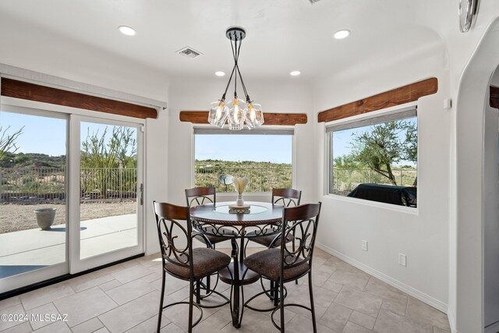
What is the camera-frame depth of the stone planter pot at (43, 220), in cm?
264.6
